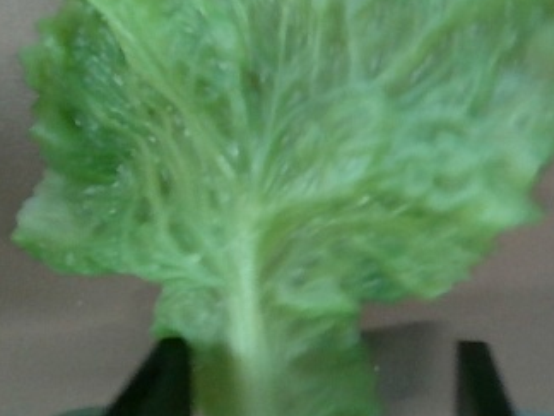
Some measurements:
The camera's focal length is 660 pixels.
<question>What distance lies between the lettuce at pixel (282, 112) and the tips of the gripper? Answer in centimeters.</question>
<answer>7.3</answer>
